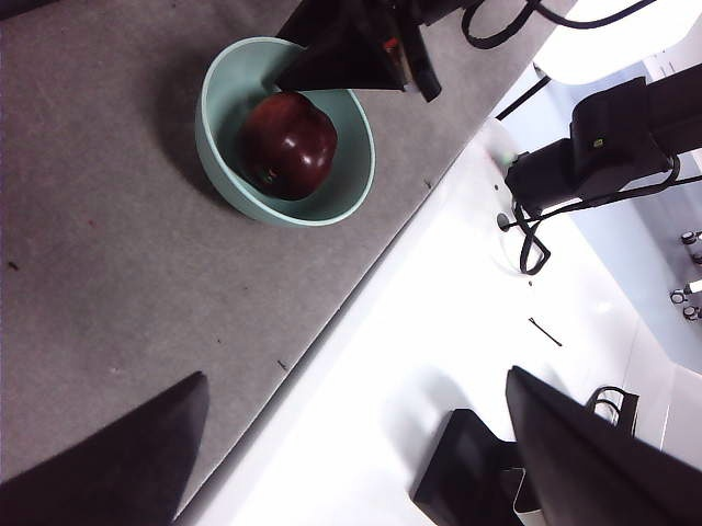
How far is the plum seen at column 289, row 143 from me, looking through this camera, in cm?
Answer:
Around 30.5 cm.
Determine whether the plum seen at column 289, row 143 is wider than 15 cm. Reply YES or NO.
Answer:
NO
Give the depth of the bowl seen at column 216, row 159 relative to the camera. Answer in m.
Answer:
Roughly 0.269 m.
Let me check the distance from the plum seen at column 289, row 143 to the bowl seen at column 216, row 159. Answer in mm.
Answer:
About 52 mm.
